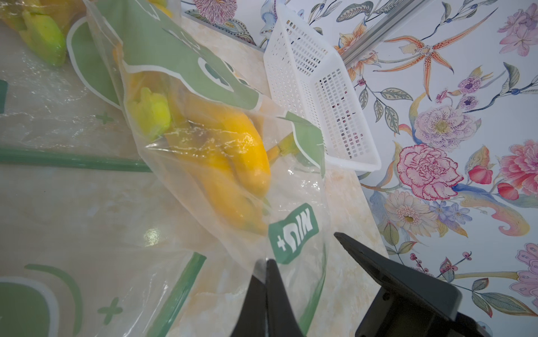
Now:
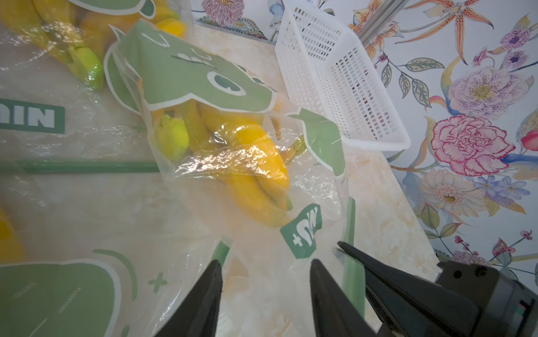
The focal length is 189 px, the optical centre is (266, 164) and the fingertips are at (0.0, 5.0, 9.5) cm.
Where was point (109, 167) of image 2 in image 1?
[61, 160]
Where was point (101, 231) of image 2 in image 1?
[41, 239]
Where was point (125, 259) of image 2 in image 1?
[68, 279]
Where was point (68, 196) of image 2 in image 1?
[0, 191]
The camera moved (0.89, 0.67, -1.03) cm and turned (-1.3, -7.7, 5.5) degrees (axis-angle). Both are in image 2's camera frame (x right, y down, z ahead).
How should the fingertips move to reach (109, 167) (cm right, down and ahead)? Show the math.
In image 1: (61, 160)
Lens distortion: small
Corrected for the turn = (61, 160) rotated by (1.3, 7.7, -5.5) degrees = (110, 173)
Disparity in y = 173 - 167 = 6 px, too small to triangulate
Estimated depth ≈ 21.7 cm
Right of the camera = (x - centre x) × depth / focal length = (109 - 266) × 21.7 / 189 = -18.0 cm
Down from the camera = (y - centre y) × depth / focal length = (167 - 164) × 21.7 / 189 = 0.3 cm
Offset = (right, down, depth) - fingertips = (-18.0, 0.3, 21.7) - (0.0, 5.0, 9.5) = (-18.0, -4.7, 12.2) cm
Between the fingers? no
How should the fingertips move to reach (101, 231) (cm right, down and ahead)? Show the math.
In image 1: (41, 239)
Lens distortion: small
Corrected for the turn = (41, 239) rotated by (1.3, 7.7, -5.5) degrees = (102, 242)
Disparity in y = 242 - 231 = 11 px
Pixels from centre = 242 - 164 = 78 px
Depth = (focal length × move down - pixels from centre × move ahead) / disparity = (189 × 0.67 - 78 × (-1.03)) / 11 = (126.63 - (-80.34)) / 11 = 206.97 / 11 = 18.8 cm
Right of the camera ≈ -16.5 cm
Down from the camera ≈ 6.3 cm
Offset = (right, down, depth) - fingertips = (-16.5, 6.3, 18.8) - (0.0, 5.0, 9.5) = (-16.5, 1.3, 9.3) cm
Between the fingers? no
